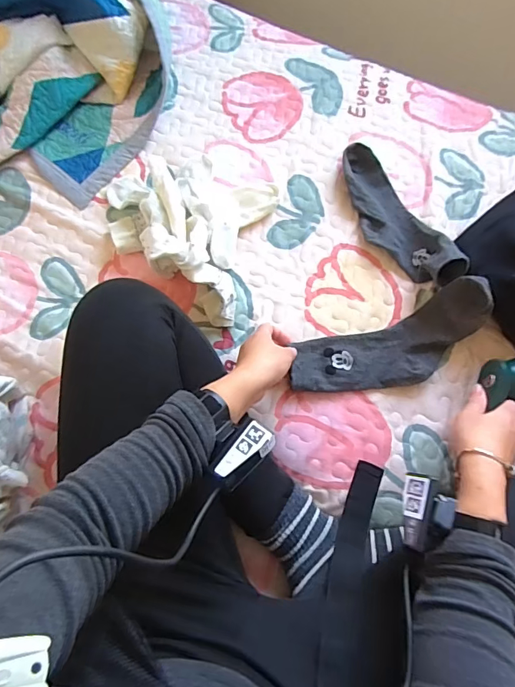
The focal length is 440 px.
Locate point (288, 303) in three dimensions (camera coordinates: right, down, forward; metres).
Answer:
(0.042, -0.057, 0.620)

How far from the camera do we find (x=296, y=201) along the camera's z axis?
661 mm

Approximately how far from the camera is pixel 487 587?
37.5cm

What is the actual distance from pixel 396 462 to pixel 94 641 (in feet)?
1.209

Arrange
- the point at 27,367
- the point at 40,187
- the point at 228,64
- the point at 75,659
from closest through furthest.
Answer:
the point at 75,659 < the point at 27,367 < the point at 40,187 < the point at 228,64

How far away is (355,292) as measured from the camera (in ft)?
2.043

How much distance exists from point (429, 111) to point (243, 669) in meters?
0.787

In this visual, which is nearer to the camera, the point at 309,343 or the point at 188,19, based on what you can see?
the point at 309,343

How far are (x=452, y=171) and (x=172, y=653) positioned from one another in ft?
2.313

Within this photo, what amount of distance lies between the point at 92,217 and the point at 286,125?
34.3cm

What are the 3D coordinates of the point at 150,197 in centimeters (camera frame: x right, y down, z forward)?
(-14.8, -20.2, 60.3)

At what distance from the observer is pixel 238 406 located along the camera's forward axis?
1.496 ft

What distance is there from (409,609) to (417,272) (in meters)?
0.408

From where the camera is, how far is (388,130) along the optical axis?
69.7 cm

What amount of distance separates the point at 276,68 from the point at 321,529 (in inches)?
28.32

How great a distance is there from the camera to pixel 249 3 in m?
1.237

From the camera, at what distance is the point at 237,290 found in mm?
623

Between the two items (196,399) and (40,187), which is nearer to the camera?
(196,399)

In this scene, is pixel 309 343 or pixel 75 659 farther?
pixel 309 343

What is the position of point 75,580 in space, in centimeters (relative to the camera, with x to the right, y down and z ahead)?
(-11.6, 15.0, 28.5)

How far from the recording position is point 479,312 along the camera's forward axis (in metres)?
0.549

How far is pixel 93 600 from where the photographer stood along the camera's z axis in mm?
306

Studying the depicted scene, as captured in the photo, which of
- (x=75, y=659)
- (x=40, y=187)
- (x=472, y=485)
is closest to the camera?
(x=75, y=659)
